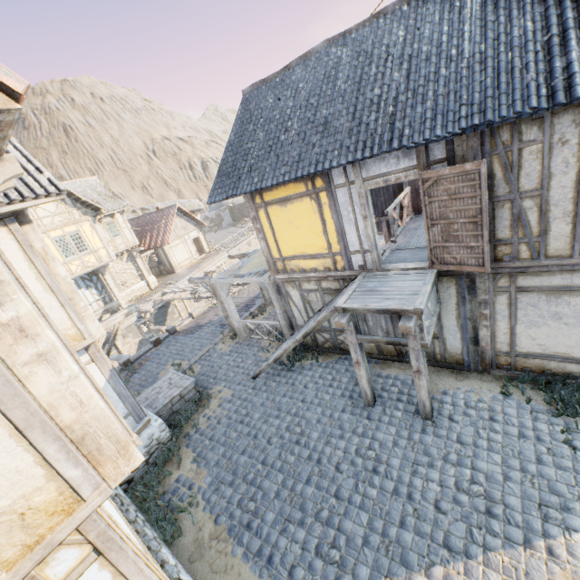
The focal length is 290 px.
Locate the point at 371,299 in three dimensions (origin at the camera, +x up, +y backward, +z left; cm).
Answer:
(-21, -646, -181)

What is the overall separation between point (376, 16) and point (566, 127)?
220 inches

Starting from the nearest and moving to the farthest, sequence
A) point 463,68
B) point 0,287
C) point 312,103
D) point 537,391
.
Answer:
point 0,287 < point 463,68 < point 537,391 < point 312,103

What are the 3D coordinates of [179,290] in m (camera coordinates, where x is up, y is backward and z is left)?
(-0.03, -21.84, 8.29)

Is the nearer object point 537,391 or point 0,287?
point 0,287

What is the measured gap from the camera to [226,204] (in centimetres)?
4966

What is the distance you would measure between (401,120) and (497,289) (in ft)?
13.6

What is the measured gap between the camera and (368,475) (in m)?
6.09

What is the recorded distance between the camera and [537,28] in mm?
4797

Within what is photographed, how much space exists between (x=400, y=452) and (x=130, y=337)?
19.5 meters

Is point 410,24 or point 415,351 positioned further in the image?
point 410,24

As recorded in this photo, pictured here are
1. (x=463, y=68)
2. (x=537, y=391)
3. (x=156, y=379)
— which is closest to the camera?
(x=463, y=68)

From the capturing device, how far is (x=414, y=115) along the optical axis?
5562 millimetres

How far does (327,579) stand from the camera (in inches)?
189

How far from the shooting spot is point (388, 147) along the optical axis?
5.70m

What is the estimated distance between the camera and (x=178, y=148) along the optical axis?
7938 centimetres

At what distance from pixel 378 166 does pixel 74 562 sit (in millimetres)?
7616

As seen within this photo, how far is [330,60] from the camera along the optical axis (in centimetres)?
786

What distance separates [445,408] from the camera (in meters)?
6.94

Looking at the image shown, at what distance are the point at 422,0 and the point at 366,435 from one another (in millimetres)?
10260

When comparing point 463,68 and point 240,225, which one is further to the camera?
point 240,225

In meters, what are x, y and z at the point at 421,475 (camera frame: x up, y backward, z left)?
(-3.69, -5.78, -2.63)

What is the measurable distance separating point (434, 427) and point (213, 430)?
19.5 ft
